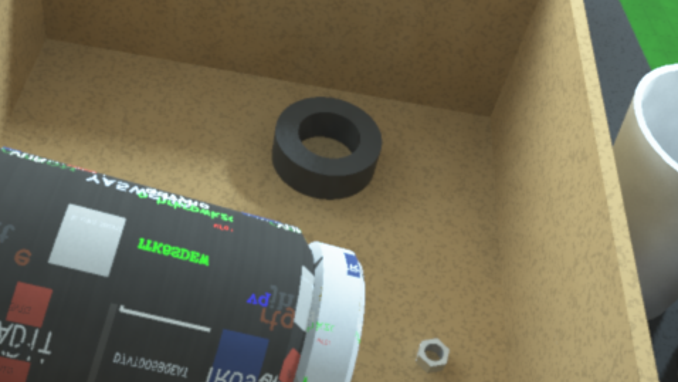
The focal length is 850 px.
[request] Estimate the camera's range to the jar at pixel (x=128, y=314). In centimetres, please. Round it. Answer in a sentence.
[reply] By my estimate, the jar at pixel (x=128, y=314) is 21 centimeters from the camera.
[request] What's the camera depth reading for the nut at pixel (x=436, y=348), in centimetres? Round it. Tell me briefly.
[reply] The nut at pixel (x=436, y=348) sits 38 centimeters from the camera.
[request] Which would the camera see as farther away: pixel (x=102, y=330) or pixel (x=465, y=193)? Answer in a sentence.
[reply] Of pixel (x=102, y=330) and pixel (x=465, y=193), the one farther from the camera is pixel (x=465, y=193).
[request] Need depth of pixel (x=299, y=159) from the camera. In centimetres, please. Round it. Answer in a sentence.
[reply] In this image, the depth of pixel (x=299, y=159) is roughly 42 centimeters.
[request] Please give distance of the nut at pixel (x=436, y=348) from pixel (x=299, y=159). In centimetres, please. Round it. Tell me briefly.
[reply] Straight-line distance, the nut at pixel (x=436, y=348) to pixel (x=299, y=159): 11 centimeters.
[request] Range to pixel (x=505, y=117), in centimetres? Round it. Tell me briefly.
[reply] The photo places pixel (x=505, y=117) at a depth of 45 centimeters.
[request] How far is pixel (x=518, y=281) located from the jar at pixel (x=128, y=314), in centimetres? Round it. Answer in a sentence.
[reply] The jar at pixel (x=128, y=314) lies at a distance from pixel (x=518, y=281) of about 22 centimeters.
[request] Depth of pixel (x=619, y=311) from the viewer, in centimetres? Round it. Tell me briefly.
[reply] The depth at pixel (x=619, y=311) is 27 centimeters.
